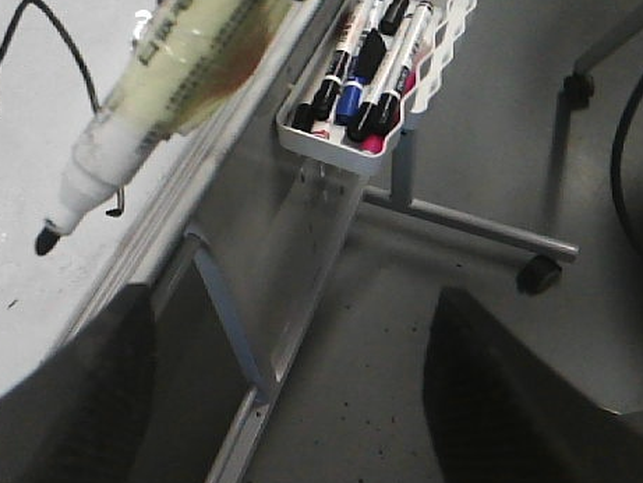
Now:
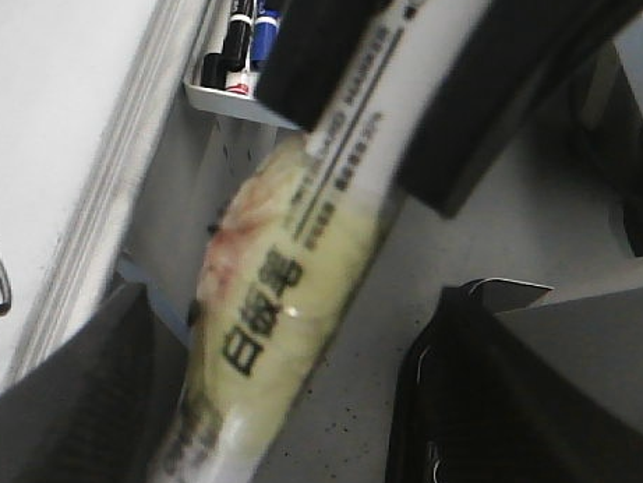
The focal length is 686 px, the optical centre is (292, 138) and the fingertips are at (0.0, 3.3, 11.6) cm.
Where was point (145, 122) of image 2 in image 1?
[237, 112]
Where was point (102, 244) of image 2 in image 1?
[190, 189]
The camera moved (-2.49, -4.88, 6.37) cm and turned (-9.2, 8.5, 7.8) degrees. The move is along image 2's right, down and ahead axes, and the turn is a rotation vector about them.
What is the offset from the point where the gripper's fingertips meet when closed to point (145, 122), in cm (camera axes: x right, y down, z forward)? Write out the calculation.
Same point in image 1: (237, 112)
Lens distortion: small
With the camera's turn undone = (237, 112) rotated by (9.2, -8.5, -7.8) degrees = (120, 13)
Parallax in y = 13 - 122 = -109 px
Pixels from centre = 13 - 138 = -125 px
Depth = (focal length * move down - pixels from centre * move ahead) / parallax = (686 * (-4.88) - (-125) * 6.37) / (-109) = (-3347.68 - (-796.25)) / (-109) = -2551.43 / (-109) = 23.4 cm
Right of the camera = (x - centre x) * depth / focal length = (145 - 292) * 23.4 / 686 = -5.0 cm
Down from the camera = (y - centre y) * depth / focal length = (122 - 138) * 23.4 / 686 = -0.5 cm
Offset = (right, down, depth) - fingertips = (-5.0, -0.5, 23.4) - (0.0, 3.3, 11.6) = (-5.0, -3.8, 11.8) cm
Between the fingers? no
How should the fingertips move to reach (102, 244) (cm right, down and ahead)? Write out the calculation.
Same point in image 1: (190, 189)
Lens distortion: small
With the camera's turn undone = (190, 189) rotated by (9.2, -8.5, -7.8) degrees = (84, 100)
Parallax in y = 100 - 244 = -144 px
Pixels from centre = 100 - 138 = -38 px
Depth = (focal length * move down - pixels from centre * move ahead) / parallax = (686 * (-4.88) - (-38) * 6.37) / (-144) = (-3347.68 - (-242.06)) / (-144) = -3105.62 / (-144) = 21.6 cm
Right of the camera = (x - centre x) * depth / focal length = (102 - 292) * 21.6 / 686 = -6.0 cm
Down from the camera = (y - centre y) * depth / focal length = (244 - 138) * 21.6 / 686 = 3.3 cm
Offset = (right, down, depth) - fingertips = (-6.0, 3.3, 21.6) - (0.0, 3.3, 11.6) = (-6.0, 0.0, 10.0) cm
Between the fingers? no
